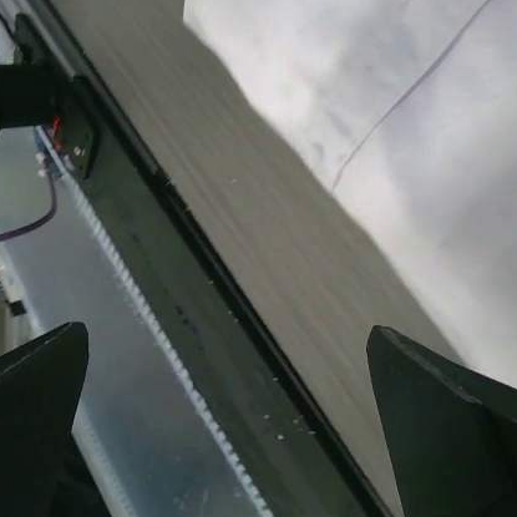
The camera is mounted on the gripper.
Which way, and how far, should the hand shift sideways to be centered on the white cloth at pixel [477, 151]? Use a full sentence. In the left-right direction, the white cloth at pixel [477, 151] is displaced from the claw by 9.4 cm right.
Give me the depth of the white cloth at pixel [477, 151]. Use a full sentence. From the viewpoint of this photo, the white cloth at pixel [477, 151] is 18.3 cm away.
